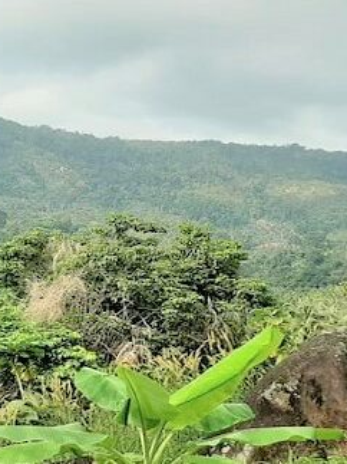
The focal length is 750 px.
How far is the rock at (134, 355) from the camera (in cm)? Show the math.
Edge pixels: (113, 355), (151, 355)
True span ~ 36.2 cm
Span in pixels = 151 - 113 = 38 px
Depth = focal length * true span / span in pixels = 750 * 36.2 / 38 = 714.5 cm
